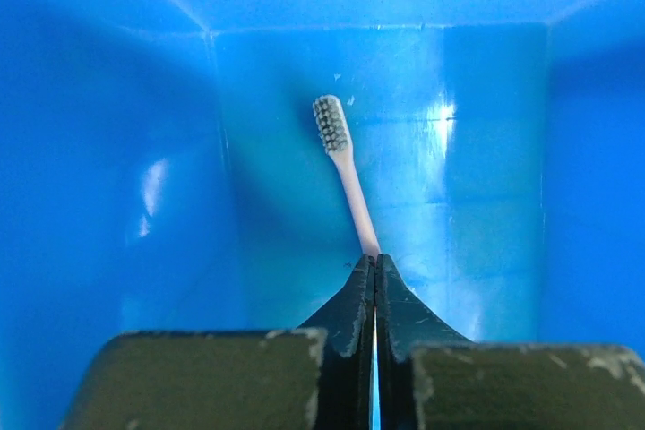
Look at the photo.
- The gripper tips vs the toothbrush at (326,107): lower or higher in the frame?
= lower
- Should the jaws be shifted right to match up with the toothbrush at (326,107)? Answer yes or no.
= no
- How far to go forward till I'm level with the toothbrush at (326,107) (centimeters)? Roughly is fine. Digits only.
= 4
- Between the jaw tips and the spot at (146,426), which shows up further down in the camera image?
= the spot at (146,426)
